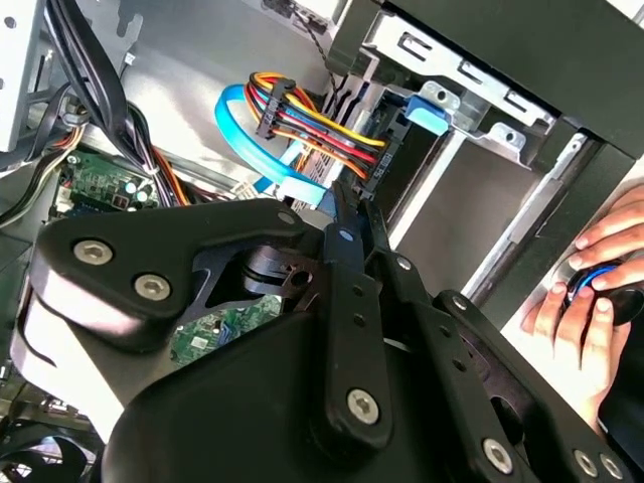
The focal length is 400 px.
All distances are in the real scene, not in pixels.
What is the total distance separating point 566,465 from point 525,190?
14.6cm

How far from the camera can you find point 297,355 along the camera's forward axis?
3.09 inches

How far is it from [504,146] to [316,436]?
14.8 centimetres

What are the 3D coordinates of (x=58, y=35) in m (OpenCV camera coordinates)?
(-0.108, -0.084, 0.162)

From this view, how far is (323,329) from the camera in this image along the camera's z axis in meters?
0.081

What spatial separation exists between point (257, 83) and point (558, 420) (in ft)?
0.496

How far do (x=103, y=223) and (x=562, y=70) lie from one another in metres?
0.156

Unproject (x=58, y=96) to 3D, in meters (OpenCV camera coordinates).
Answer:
(-0.135, -0.074, 0.203)

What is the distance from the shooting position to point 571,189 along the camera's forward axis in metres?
0.162

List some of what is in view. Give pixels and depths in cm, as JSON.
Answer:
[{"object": "black power plug", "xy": [378, 166], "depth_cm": 16.1}]

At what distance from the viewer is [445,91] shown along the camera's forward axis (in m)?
0.154

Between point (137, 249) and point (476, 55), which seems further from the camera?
point (476, 55)

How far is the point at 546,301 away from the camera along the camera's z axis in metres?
0.392

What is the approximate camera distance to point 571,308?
1.241 ft

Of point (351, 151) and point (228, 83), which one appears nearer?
point (351, 151)

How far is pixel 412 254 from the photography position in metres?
0.290

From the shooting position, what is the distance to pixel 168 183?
0.244 m

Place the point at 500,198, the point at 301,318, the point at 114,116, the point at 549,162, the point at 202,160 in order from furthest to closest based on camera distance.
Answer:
the point at 202,160, the point at 500,198, the point at 114,116, the point at 549,162, the point at 301,318
